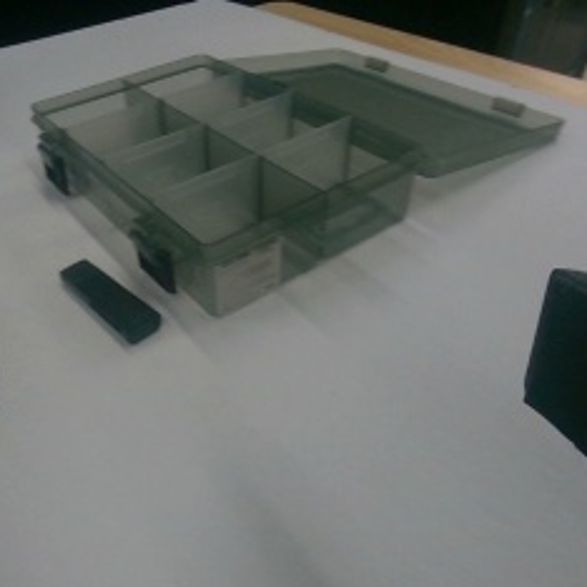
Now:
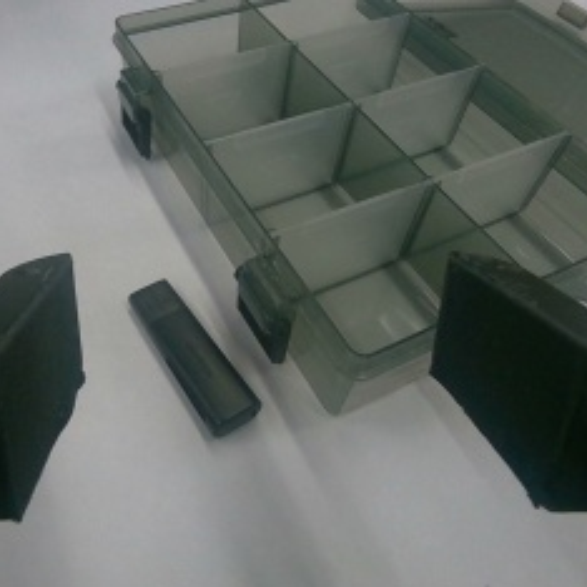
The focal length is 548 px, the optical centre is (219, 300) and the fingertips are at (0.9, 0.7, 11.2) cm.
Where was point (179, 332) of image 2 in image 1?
[96, 285]
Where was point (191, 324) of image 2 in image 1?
[107, 281]
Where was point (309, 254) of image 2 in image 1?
[182, 215]
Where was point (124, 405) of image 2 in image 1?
[60, 340]
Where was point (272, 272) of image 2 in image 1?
[152, 221]
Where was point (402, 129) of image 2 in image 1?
[249, 142]
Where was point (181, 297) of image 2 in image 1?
[99, 268]
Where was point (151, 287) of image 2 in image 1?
[76, 265]
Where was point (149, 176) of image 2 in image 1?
[70, 207]
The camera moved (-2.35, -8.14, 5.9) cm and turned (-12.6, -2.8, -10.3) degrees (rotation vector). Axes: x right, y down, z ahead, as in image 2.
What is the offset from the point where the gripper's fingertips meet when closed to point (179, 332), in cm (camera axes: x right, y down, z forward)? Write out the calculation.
Match in image 1: (96, 285)
Lens distortion: small
With the camera's turn undone = (96, 285) rotated by (12.6, 2.8, 10.3) degrees = (136, 143)
Disparity in y = 143 - 332 = -189 px
Pixels from centre = 143 - 300 = -157 px
Depth = (focal length * move down - pixels from centre * move ahead) / disparity = (548 * (-8.14) - (-157) * 5.9) / (-189) = (-4460.72 - (-926.3)) / (-189) = -3534.42 / (-189) = 18.7 cm
Right of the camera = (x - centre x) * depth / focal length = (179 - 219) * 18.7 / 548 = -1.4 cm
Down from the camera = (y - centre y) * depth / focal length = (332 - 300) * 18.7 / 548 = 1.1 cm
Offset = (right, down, depth) - fingertips = (-1.4, 1.1, 18.7) - (0.9, 0.7, 11.2) = (-2.3, 0.4, 7.5) cm
Between the fingers? no
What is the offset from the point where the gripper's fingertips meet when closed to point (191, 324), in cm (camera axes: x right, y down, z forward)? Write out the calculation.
Match in image 1: (107, 281)
Lens distortion: small
With the camera's turn undone = (107, 281) rotated by (12.6, 2.8, 10.3) degrees = (147, 141)
Disparity in y = 141 - 324 = -183 px
Pixels from centre = 141 - 300 = -159 px
Depth = (focal length * move down - pixels from centre * move ahead) / disparity = (548 * (-8.14) - (-159) * 5.9) / (-183) = (-4460.72 - (-938.1)) / (-183) = -3522.62 / (-183) = 19.2 cm
Right of the camera = (x - centre x) * depth / focal length = (191 - 219) * 19.2 / 548 = -1.0 cm
Down from the camera = (y - centre y) * depth / focal length = (324 - 300) * 19.2 / 548 = 0.8 cm
Offset = (right, down, depth) - fingertips = (-1.0, 0.8, 19.2) - (0.9, 0.7, 11.2) = (-1.9, 0.1, 8.0) cm
Between the fingers? no
